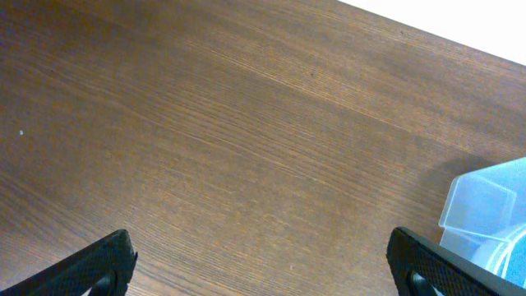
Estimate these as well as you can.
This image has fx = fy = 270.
Question: How far to the side of the end effector does the container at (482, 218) lie (millimeters)? Tell me briefly.
Answer: Roughly 253 mm to the right.

Question: tcp to the container along the approach axis, how far
Use millimeters. Tell me briefly.
Answer: The container: 169 mm.

